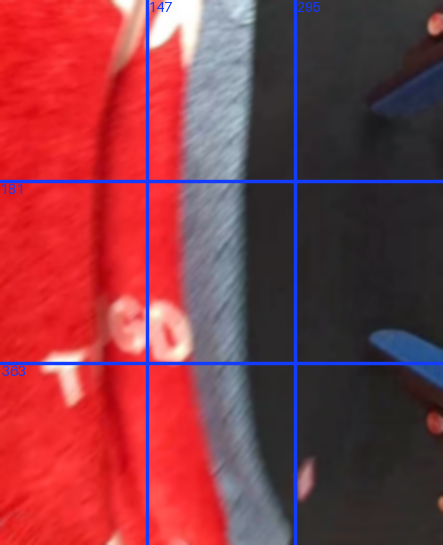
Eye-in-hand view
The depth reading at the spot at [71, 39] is 14.3cm.
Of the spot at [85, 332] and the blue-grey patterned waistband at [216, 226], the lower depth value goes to the blue-grey patterned waistband at [216, 226].
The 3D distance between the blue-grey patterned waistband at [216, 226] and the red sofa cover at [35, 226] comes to 9.8cm.
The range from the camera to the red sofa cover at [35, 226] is 14.8cm.
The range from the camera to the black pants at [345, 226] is 13.0cm.
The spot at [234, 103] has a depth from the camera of 15.0cm.
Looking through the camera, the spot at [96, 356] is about 19.4cm away.
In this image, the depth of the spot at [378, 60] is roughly 11.5cm.
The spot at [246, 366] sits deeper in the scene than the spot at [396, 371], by 5.9cm.
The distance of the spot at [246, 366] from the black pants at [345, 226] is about 8.1cm.
